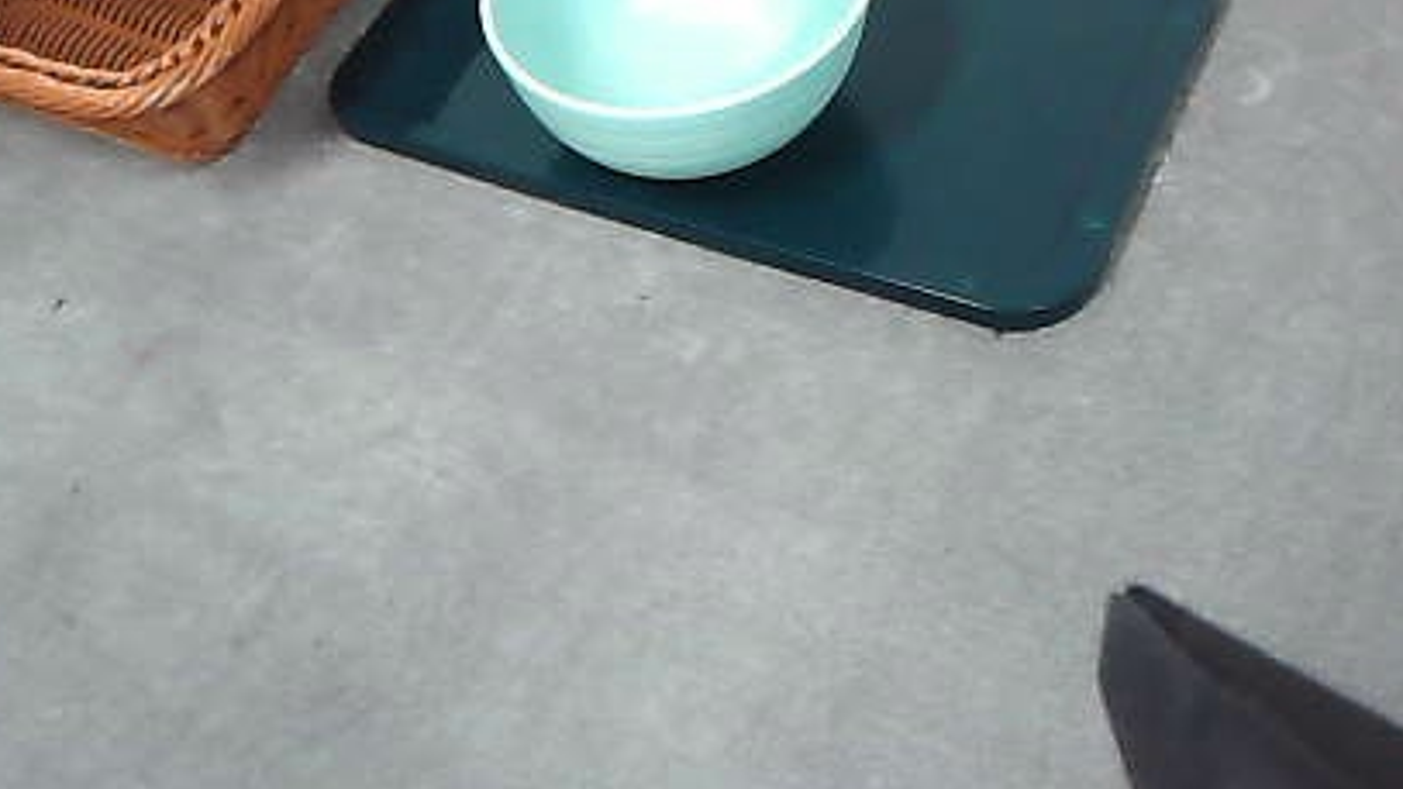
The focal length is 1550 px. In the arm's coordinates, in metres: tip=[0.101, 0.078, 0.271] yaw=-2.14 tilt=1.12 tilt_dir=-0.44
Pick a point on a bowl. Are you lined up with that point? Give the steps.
Bowl: at (677, 5)
Where the gripper would land, going straight down: below the image
Error right in the image ≈ -0.007 m
Error up in the image ≈ 0.355 m
Image right, in the arm's axes = (cos(yaw), sin(yaw)) = (cos(-2.14), sin(-2.14)) = (-0.539, -0.842)
Image up, in the arm's axes = (-sin(yaw), cos(yaw)) = (0.842, -0.539)
Move = error right · image right + error up · image up = -0.007 · (-0.539, -0.842) + 0.355 · (0.842, -0.539) = (0.303, -0.185) m
Target = tip + move = (0.101, 0.078) + (0.303, -0.185) = (0.404, -0.107) m
Length of the move = √(0.303² + (-0.185)²) = 0.355 m
Lined up (within 0.02 m)? 0.355 ≥ 0.02, so no
